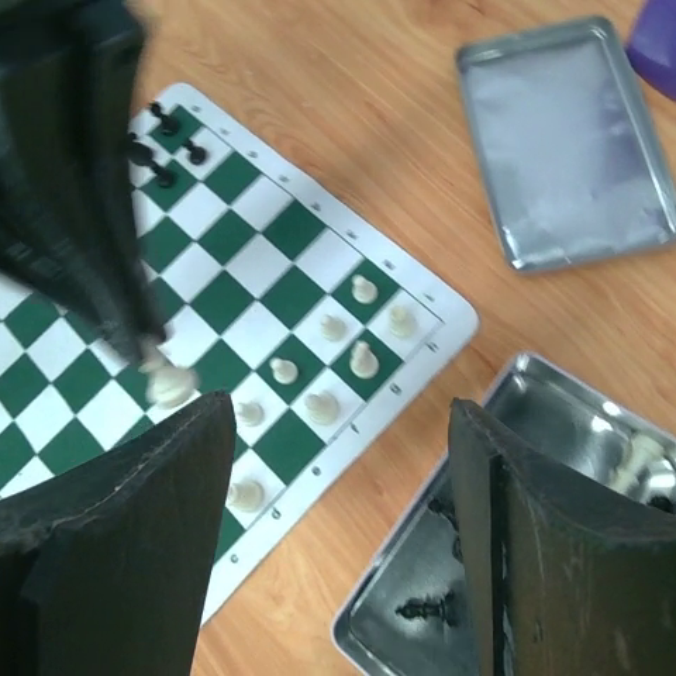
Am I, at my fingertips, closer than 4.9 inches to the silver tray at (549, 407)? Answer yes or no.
no
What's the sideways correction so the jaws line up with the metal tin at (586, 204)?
Laterally, the metal tin at (586, 204) lies away from the gripper tips by 6.2 inches to the right.
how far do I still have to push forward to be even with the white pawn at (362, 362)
The forward offset of the white pawn at (362, 362) from the gripper's fingertips along the approach axis is 6.0 inches.
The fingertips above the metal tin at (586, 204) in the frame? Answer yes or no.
No.
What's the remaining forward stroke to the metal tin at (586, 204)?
The forward distance from the fingertips along the gripper's axis to the metal tin at (586, 204) is 9.9 inches.
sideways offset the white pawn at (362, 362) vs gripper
Taken left-right from the claw, the white pawn at (362, 362) is located 0.2 inches to the right.
